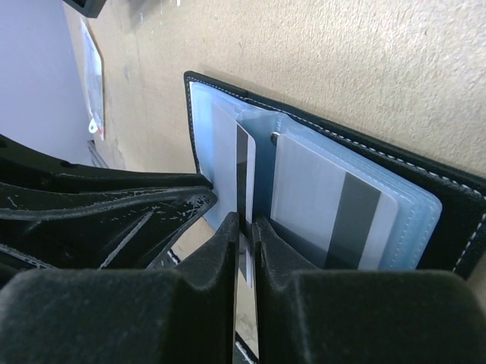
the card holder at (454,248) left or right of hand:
right
